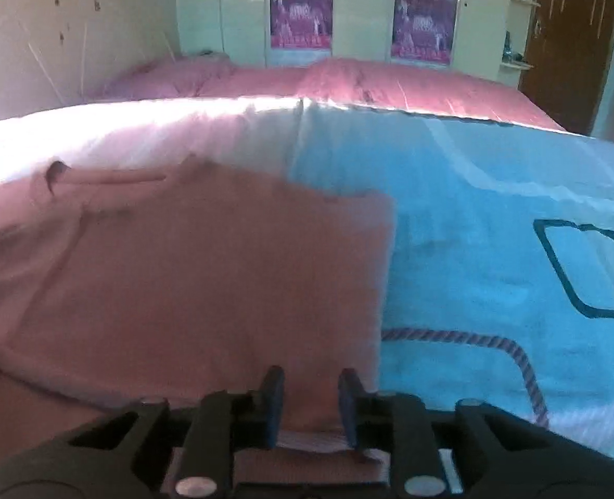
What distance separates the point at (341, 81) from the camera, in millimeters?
Depth: 1384 millimeters.
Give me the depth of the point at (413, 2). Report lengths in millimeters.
It's about 2022 millimeters away.
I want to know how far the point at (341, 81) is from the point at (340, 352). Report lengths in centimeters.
The distance is about 140.1 centimeters.
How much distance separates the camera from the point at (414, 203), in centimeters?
It's about 30.0 centimeters away.
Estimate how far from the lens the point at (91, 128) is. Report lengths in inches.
It's roughly 18.0 inches from the lens.
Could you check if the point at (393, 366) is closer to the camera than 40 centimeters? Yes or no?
Yes
